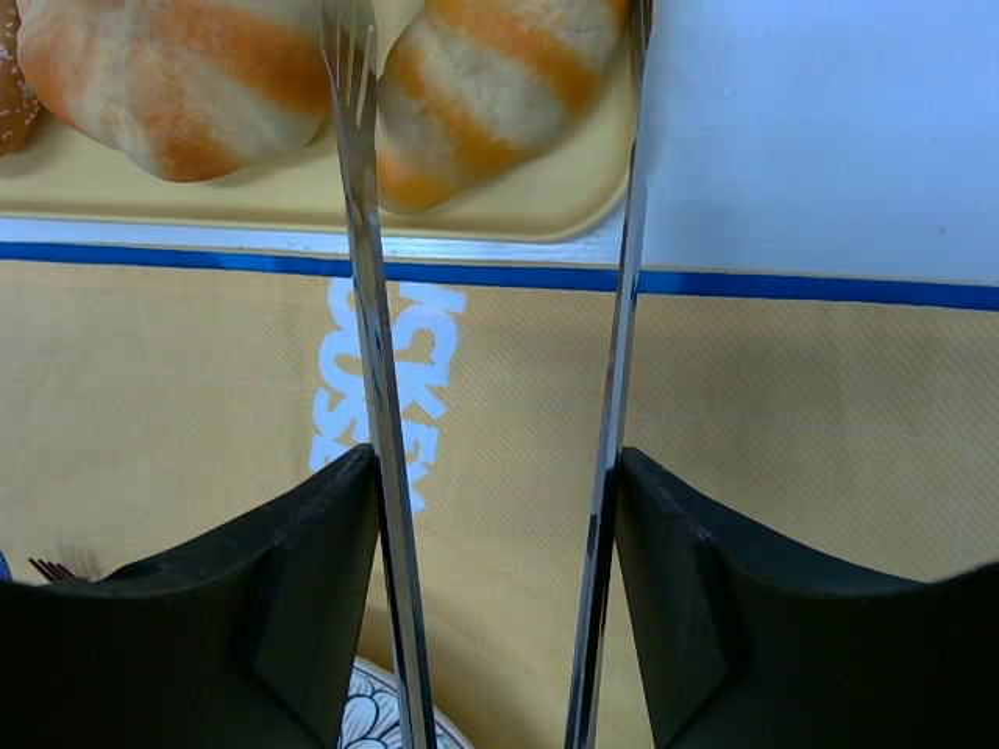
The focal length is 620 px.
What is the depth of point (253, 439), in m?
0.26
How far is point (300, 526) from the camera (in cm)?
9.3
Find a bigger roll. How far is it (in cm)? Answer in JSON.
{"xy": [174, 80], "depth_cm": 18.5}
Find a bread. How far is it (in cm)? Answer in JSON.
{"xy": [500, 94], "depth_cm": 17.7}
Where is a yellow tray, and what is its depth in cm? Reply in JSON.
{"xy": [515, 211], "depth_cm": 21.8}
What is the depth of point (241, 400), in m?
0.26
